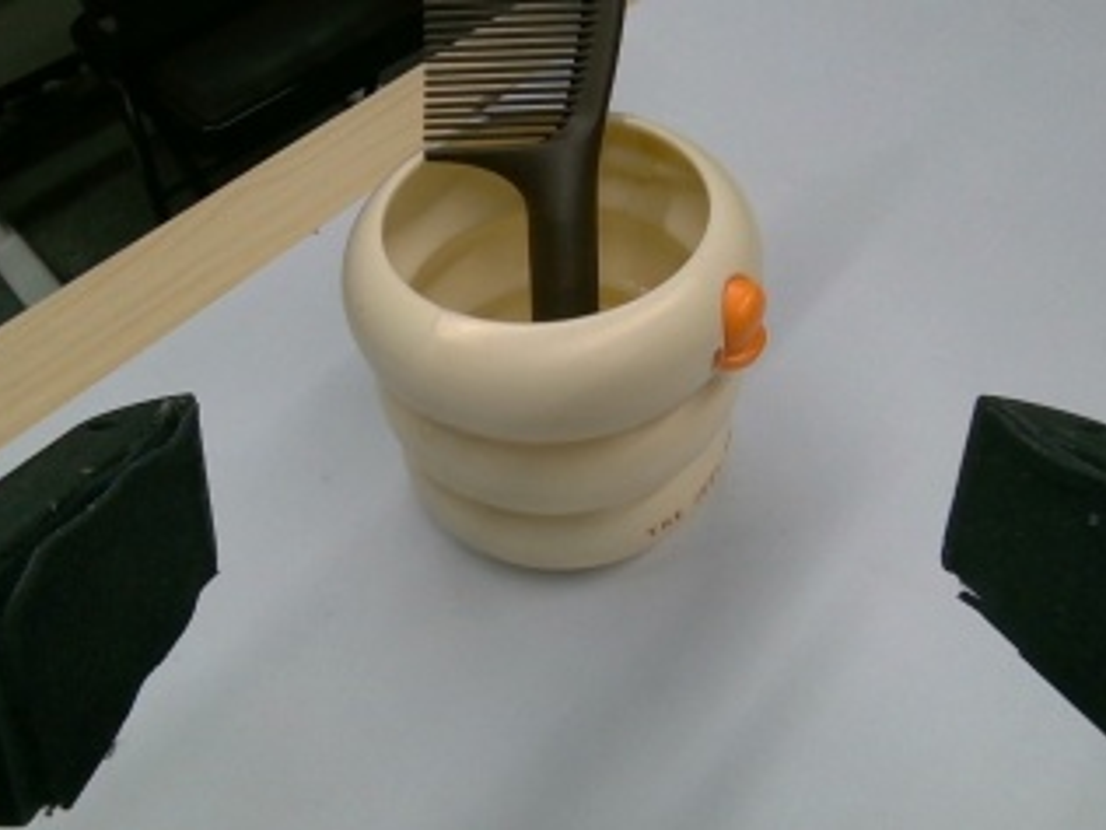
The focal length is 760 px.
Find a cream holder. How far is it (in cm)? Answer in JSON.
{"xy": [558, 418], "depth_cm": 16.7}
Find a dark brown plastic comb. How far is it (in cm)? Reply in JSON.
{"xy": [523, 54], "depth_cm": 18.5}
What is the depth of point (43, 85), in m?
1.624
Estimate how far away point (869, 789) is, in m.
0.187
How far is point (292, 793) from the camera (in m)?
0.200
